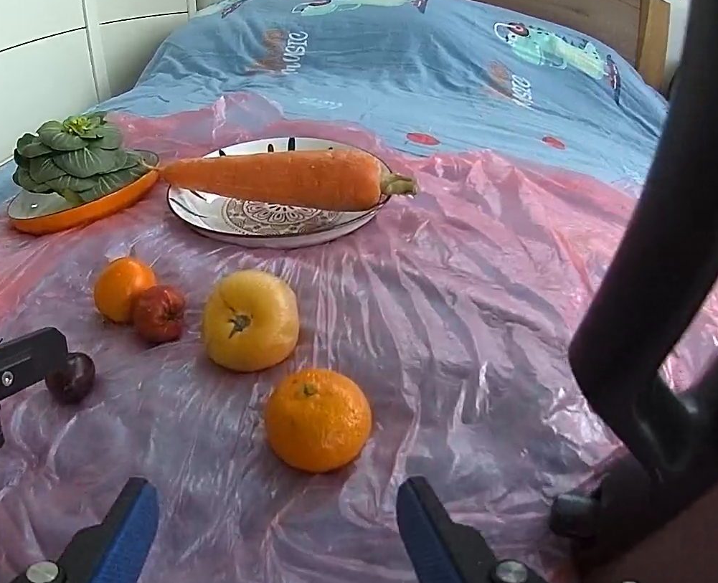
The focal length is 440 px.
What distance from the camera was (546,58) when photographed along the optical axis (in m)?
0.96

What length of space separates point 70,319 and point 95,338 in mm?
32

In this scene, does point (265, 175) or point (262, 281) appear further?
point (265, 175)

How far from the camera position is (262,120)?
50.5 cm

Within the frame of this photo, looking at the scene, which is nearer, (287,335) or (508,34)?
(287,335)

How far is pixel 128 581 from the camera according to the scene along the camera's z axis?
72 mm

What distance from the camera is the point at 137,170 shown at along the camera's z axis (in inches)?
15.93

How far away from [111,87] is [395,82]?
931 millimetres

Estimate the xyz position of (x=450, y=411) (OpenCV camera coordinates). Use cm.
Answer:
(4.3, 5.4, 19.6)

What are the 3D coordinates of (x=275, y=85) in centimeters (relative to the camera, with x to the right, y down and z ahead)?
(-15.1, -42.7, 82.4)

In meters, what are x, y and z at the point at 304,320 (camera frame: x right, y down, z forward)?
(-0.030, 0.016, 0.243)

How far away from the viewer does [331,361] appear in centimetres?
22.0

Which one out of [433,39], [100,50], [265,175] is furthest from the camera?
[100,50]

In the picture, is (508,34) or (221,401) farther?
(508,34)

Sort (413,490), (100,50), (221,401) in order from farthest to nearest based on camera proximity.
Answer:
(100,50) → (221,401) → (413,490)

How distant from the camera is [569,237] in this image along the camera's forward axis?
343 millimetres

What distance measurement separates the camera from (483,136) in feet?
1.92

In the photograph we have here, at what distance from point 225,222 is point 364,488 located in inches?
9.85

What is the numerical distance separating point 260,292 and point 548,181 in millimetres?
345

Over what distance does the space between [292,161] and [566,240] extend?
0.739 ft

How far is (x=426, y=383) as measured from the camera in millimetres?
207

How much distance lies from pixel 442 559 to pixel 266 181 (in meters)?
0.30

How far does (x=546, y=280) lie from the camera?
278mm
